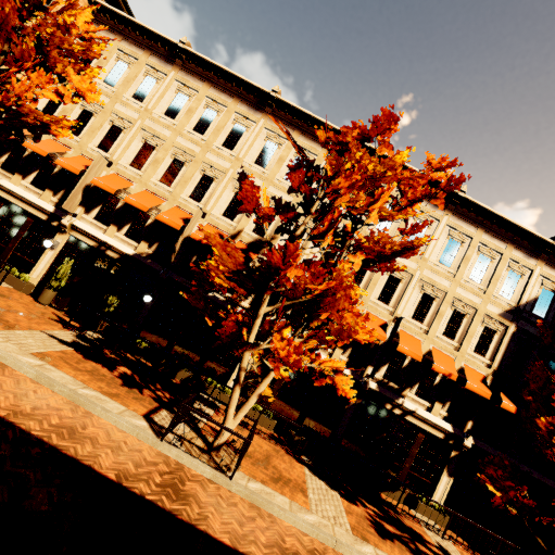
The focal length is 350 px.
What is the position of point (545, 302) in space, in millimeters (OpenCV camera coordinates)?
(12776, 1182, 15560)

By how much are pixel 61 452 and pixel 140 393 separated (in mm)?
4434

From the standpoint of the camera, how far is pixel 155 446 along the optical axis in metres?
8.63

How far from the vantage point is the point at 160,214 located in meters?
15.5

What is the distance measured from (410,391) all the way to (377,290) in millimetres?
4748

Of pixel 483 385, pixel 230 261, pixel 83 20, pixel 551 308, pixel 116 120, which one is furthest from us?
pixel 116 120

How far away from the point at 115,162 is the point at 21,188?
14.5ft

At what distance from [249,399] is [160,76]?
16139 millimetres

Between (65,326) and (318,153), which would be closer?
(65,326)

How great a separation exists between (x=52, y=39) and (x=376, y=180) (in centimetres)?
1042

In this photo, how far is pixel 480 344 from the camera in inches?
604

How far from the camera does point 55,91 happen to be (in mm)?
11929

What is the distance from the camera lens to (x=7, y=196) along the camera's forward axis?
16.7 metres

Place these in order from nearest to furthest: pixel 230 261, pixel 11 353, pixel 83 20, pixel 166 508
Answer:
1. pixel 166 508
2. pixel 230 261
3. pixel 11 353
4. pixel 83 20

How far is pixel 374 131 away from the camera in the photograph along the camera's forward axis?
991cm

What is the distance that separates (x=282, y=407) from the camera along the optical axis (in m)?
15.2

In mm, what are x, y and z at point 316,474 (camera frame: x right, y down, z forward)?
(1419, 6925, 12072)

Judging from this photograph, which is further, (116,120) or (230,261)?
(116,120)

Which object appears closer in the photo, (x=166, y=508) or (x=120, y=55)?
(x=166, y=508)

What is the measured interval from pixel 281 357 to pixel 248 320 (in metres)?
2.74

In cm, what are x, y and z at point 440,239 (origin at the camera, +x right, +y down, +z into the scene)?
(787, -183, 1616)

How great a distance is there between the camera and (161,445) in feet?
28.3

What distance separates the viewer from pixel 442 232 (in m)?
16.2
